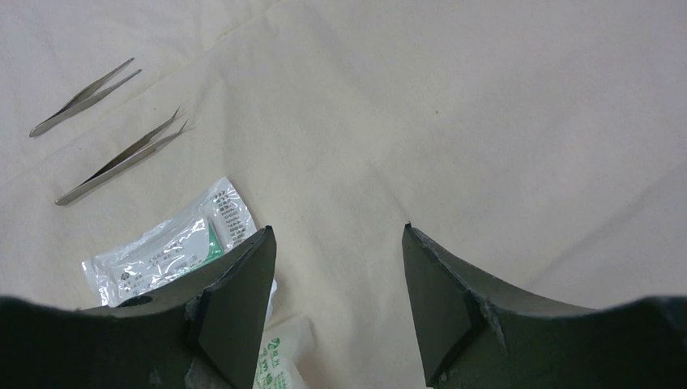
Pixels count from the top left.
How far is the thin metal instrument at 82,100 in front of your fingers, counting only the direction they point?
6.3 inches.
How far do I shift left or right to line up with the thin metal instrument at 82,100?
8.4 inches left.
